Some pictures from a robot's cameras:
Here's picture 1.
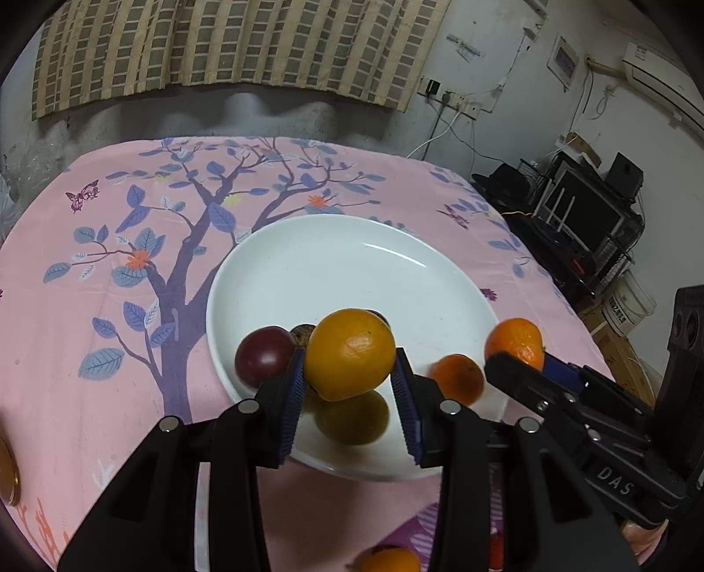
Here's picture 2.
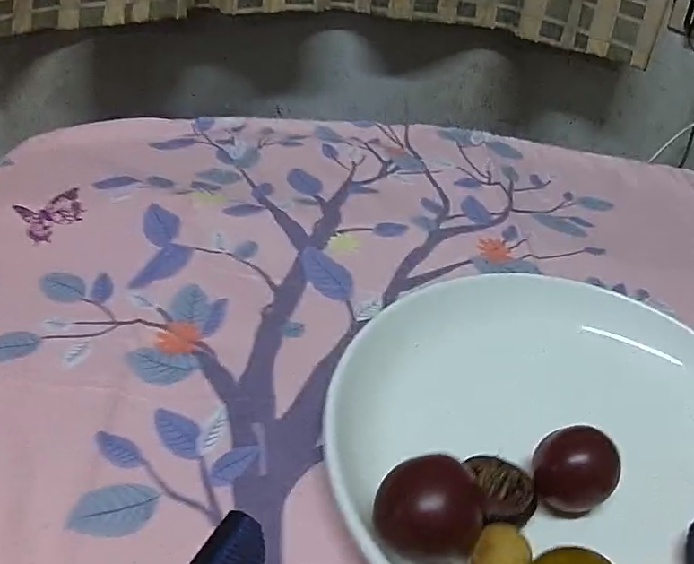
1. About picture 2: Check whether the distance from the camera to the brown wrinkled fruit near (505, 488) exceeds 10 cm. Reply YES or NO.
YES.
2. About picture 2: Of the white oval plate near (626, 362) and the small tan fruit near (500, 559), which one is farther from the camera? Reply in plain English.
Out of the small tan fruit near (500, 559) and the white oval plate near (626, 362), the one further from the camera is the white oval plate.
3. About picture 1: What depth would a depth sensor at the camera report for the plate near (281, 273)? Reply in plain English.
Seen from the camera, the plate near (281, 273) lies at a depth of 23.5 cm.
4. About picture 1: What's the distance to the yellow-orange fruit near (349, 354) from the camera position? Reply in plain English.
The distance from the camera to the yellow-orange fruit near (349, 354) is 10.0 cm.
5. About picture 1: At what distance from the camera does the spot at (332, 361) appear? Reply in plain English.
The spot at (332, 361) sits 10.0 cm from the camera.
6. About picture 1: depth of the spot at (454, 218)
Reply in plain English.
Looking through the camera, the spot at (454, 218) is about 45.0 cm away.
